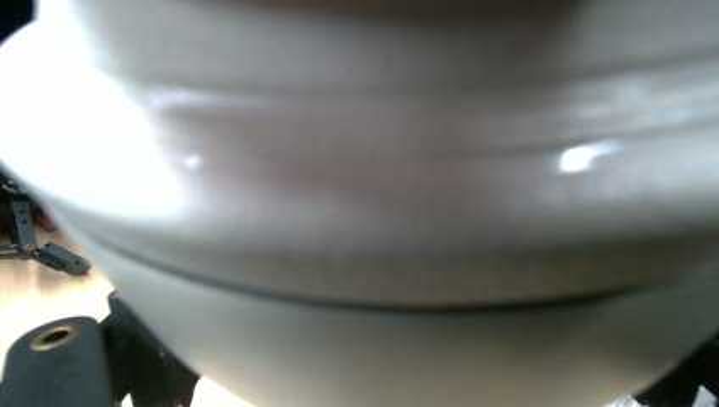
In camera coordinates, the spot at pixel 89,304 has a depth of 32.1 cm.
Along the camera's viewing axis, the spot at pixel 53,241 is 35.8 cm out.
The segment joining the spot at pixel 89,304 and the spot at pixel 53,241 has a length of 8.9 cm.
The depth at the spot at pixel 48,319 is 31.0 cm.
